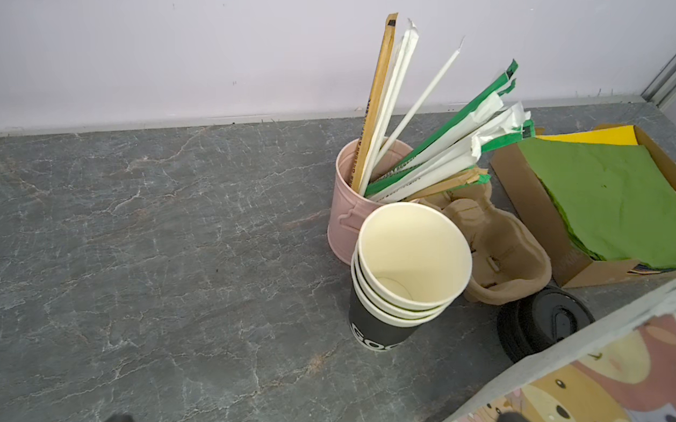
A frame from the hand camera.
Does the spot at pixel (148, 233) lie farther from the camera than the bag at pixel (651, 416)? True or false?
true
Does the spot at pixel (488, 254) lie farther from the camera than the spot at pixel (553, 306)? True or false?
true
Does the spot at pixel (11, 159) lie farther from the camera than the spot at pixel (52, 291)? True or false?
true
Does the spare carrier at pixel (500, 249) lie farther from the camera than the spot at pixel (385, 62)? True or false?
true
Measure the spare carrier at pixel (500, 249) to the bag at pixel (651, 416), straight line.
30.9 cm
